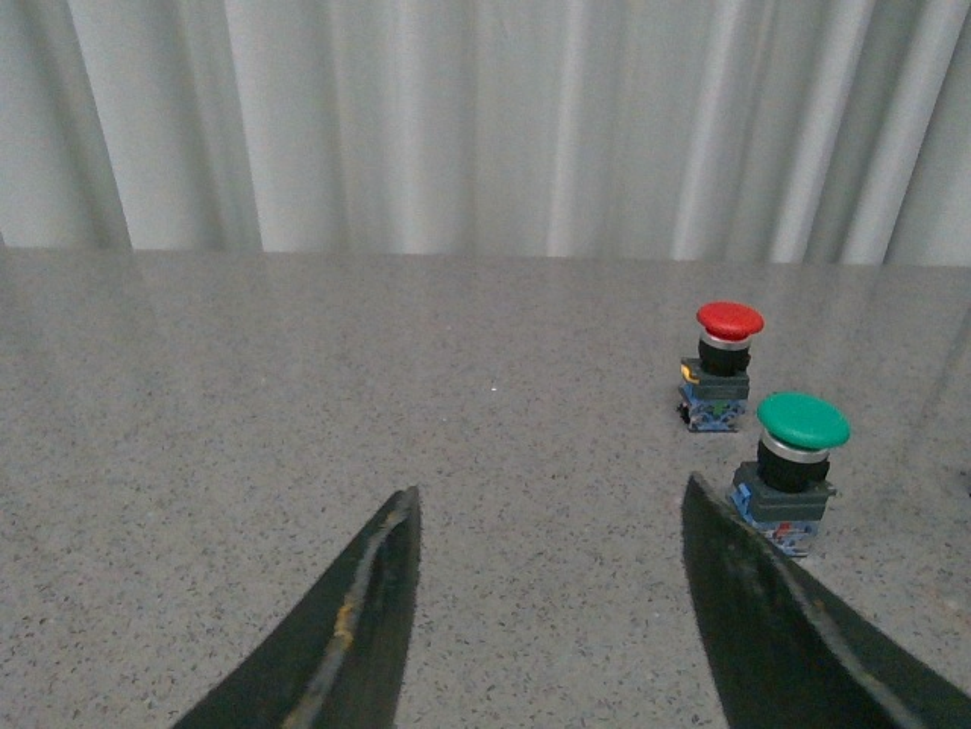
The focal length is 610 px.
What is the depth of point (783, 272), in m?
0.656
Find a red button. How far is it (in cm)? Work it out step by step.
Position in the image: (725, 319)
Opposite edges: (696, 314), (762, 327)
Span in the image = sqrt((762 - 696)**2 + (327 - 314)**2) = 67 px
Real span ~ 3.7 cm
Depth = focal length * real span / span in the image = 610 * 3.7 / 67 = 33.7 cm
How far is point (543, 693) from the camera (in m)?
0.231
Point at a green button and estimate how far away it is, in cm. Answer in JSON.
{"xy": [804, 421], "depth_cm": 26.7}
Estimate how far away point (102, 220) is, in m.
0.703
